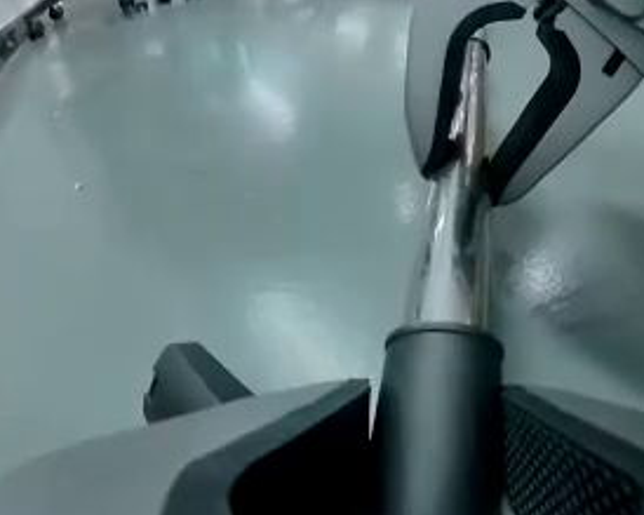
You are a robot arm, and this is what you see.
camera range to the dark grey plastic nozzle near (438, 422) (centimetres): 7.3
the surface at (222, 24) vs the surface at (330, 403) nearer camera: surface at (330, 403)
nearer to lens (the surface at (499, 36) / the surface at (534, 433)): surface at (534, 433)
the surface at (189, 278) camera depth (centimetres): 24.6
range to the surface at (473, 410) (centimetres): 7.4
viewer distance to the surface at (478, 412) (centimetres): 7.4
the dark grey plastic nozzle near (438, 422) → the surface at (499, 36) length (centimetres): 63.2
